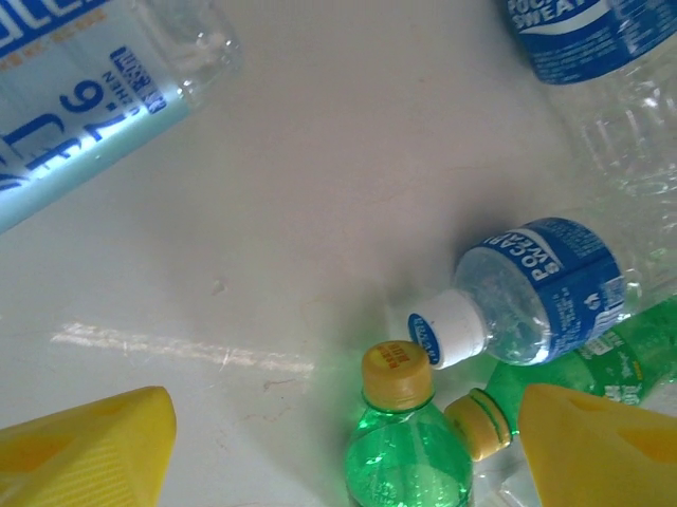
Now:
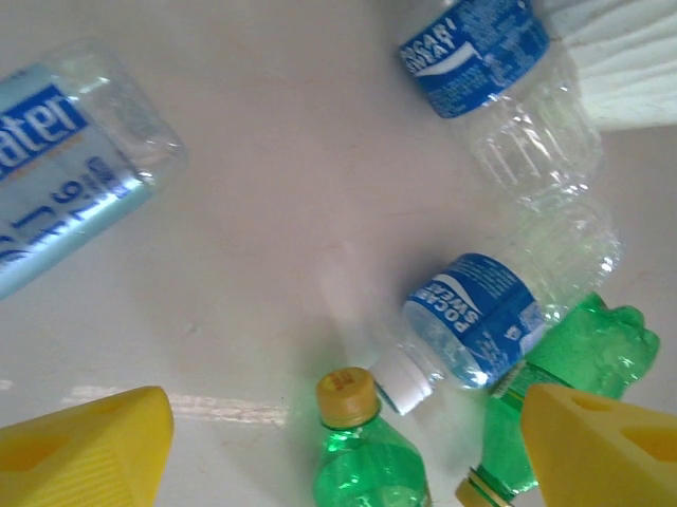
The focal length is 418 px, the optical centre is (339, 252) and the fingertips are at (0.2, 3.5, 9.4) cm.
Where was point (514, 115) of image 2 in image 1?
[638, 89]
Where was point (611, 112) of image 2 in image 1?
out of view
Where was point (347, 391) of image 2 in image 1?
[401, 370]
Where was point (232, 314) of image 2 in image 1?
[266, 272]
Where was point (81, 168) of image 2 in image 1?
[102, 62]
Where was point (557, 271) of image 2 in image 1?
[648, 253]
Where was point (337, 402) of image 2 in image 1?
[389, 383]
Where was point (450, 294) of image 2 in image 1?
[528, 242]
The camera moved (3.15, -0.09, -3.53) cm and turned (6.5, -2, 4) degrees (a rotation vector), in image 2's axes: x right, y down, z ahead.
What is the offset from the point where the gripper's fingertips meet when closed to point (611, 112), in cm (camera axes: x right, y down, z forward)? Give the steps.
Same point in image 1: out of view, so can't triangulate
Depth by eye ≈ 23.8 cm
Right of the camera ≈ 15.8 cm
Down from the camera ≈ -8.1 cm
Offset = (right, down, depth) - fingertips = (15.8, -8.1, 23.8) - (0.2, 3.5, 9.4) = (15.6, -11.6, 14.4) cm
Between the fingers? no
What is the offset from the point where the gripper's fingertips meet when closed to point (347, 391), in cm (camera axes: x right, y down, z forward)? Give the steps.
Same point in image 1: (401, 370)
Lens distortion: small
With the camera's turn undone = (401, 370) rotated by (-6.5, 2, -4) degrees = (429, 419)
Parallax in x = 429 - 347 = 82 px
Pixels from centre = 429 - 339 = 90 px
Depth = (focal length * move right - pixels from centre * move ahead) / parallax = (418 * 3.15 - 90 * (-3.53)) / 82 = (1316.7 - (-317.7)) / 82 = 1634.4 / 82 = 19.9 cm
Right of the camera = (x - centre x) * depth / focal length = (347 - 339) * 19.9 / 418 = 0.4 cm
Down from the camera = (y - centre y) * depth / focal length = (391 - 252) * 19.9 / 418 = 6.6 cm
Offset = (right, down, depth) - fingertips = (0.4, 6.6, 19.9) - (0.2, 3.5, 9.4) = (0.2, 3.1, 10.5) cm
Between the fingers? no
